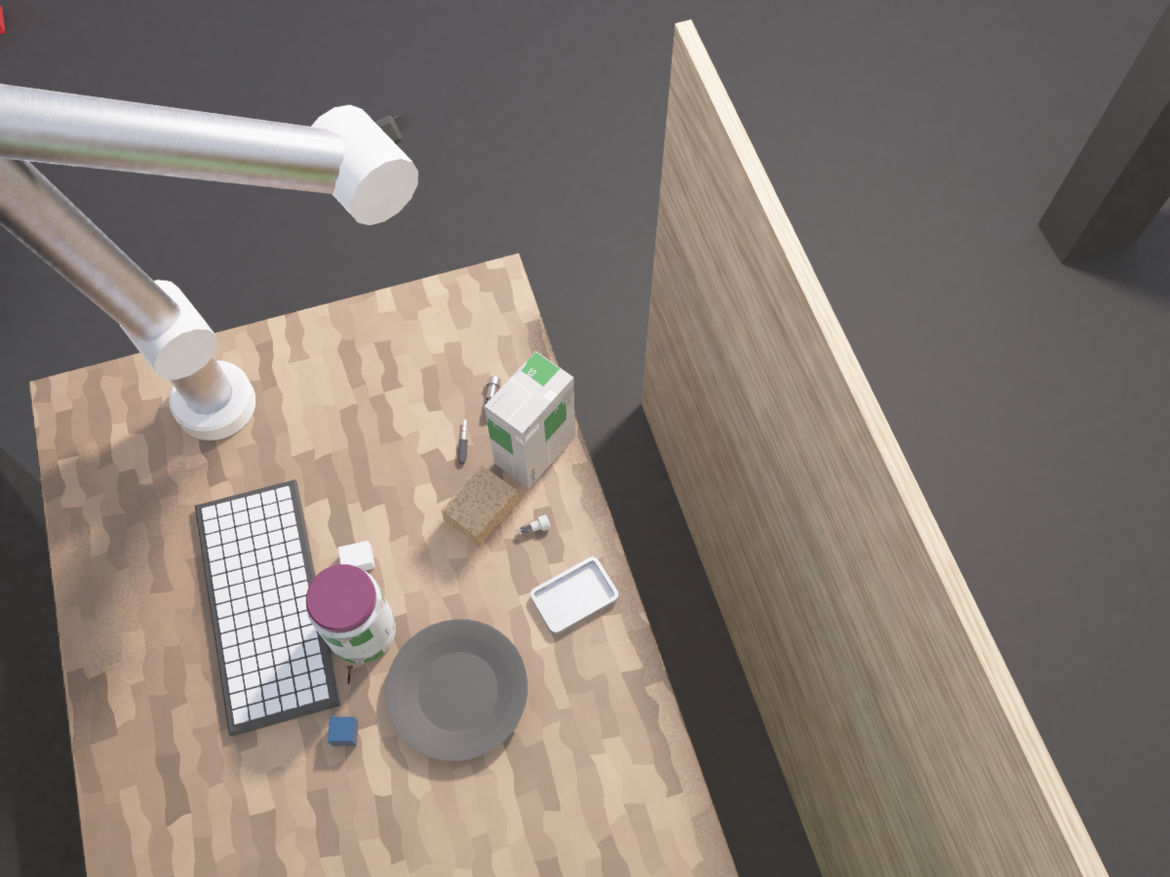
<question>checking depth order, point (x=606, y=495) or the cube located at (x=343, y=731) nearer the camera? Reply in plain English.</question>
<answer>Of point (x=606, y=495) and the cube located at (x=343, y=731), the camera is closer to the cube located at (x=343, y=731).</answer>
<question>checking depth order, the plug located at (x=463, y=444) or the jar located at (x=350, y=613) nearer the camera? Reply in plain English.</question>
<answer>Of the plug located at (x=463, y=444) and the jar located at (x=350, y=613), the camera is closer to the jar.</answer>
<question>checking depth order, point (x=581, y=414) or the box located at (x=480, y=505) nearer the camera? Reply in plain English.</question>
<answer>Of point (x=581, y=414) and the box located at (x=480, y=505), the camera is closer to the box located at (x=480, y=505).</answer>
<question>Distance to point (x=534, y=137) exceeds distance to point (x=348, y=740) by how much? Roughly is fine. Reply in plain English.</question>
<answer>Seen from the camera, point (x=534, y=137) lies further off than point (x=348, y=740) by about 4 ft.</answer>
